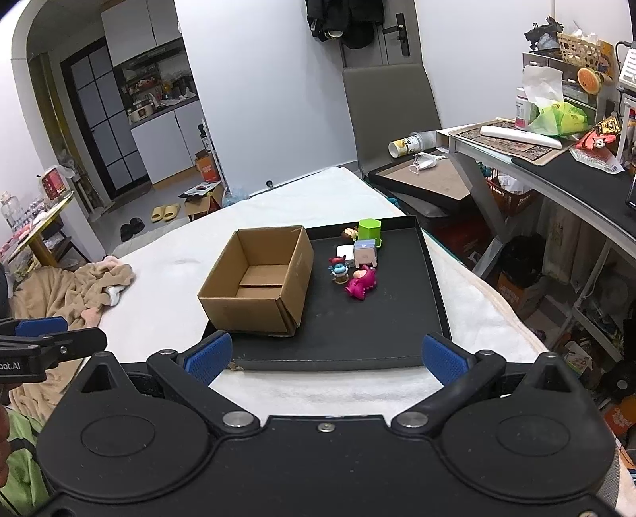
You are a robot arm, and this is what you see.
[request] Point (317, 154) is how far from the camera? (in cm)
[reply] I'd estimate 185.1 cm.
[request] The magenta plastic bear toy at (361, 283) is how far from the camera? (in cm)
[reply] I'd estimate 51.5 cm.
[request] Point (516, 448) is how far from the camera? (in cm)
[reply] I'd estimate 4.0 cm.
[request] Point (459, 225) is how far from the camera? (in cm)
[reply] I'd estimate 81.8 cm.
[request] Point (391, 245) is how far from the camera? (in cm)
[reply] I'd estimate 61.2 cm.
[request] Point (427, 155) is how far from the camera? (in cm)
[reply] I'd estimate 91.6 cm.
